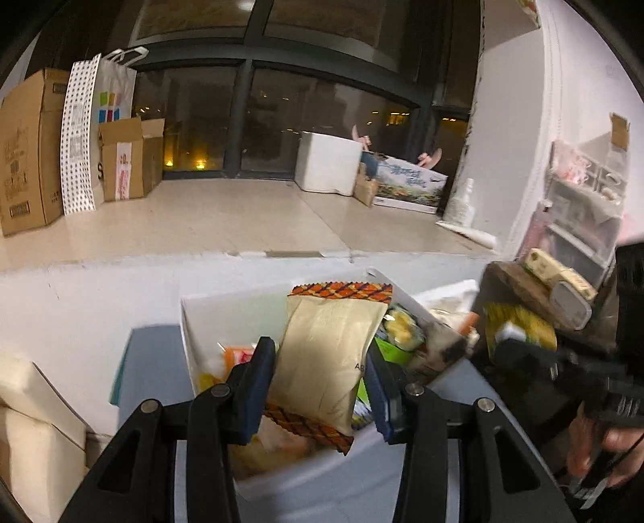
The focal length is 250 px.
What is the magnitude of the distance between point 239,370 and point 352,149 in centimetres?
70.9

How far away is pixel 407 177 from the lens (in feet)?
2.27

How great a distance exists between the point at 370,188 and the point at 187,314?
577mm

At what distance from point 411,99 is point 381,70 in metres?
0.18

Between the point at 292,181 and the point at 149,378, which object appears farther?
the point at 292,181

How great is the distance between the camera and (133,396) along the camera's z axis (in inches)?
9.03

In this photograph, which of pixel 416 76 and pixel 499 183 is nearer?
pixel 499 183

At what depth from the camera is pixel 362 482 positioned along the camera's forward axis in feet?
0.67

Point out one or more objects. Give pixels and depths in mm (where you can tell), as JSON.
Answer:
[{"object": "pale tabletop", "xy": [161, 231], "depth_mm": 351}, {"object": "paper bag", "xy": [114, 101]}, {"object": "white box", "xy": [225, 318], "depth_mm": 287}, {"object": "tiled floor", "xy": [225, 217], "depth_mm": 436}, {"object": "beige packet", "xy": [325, 358], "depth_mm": 106}]

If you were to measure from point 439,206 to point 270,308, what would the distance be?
774 millimetres

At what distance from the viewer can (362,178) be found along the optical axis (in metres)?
0.68

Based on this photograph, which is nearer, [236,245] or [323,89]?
[236,245]

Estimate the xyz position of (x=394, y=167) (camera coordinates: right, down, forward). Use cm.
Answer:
(22.9, -33.1, 65.7)

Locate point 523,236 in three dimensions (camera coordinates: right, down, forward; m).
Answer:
(0.663, -0.135, 0.582)

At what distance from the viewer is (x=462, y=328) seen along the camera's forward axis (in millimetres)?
249

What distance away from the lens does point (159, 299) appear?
0.32 metres

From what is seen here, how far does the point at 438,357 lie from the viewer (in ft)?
0.77

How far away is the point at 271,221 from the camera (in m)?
0.46
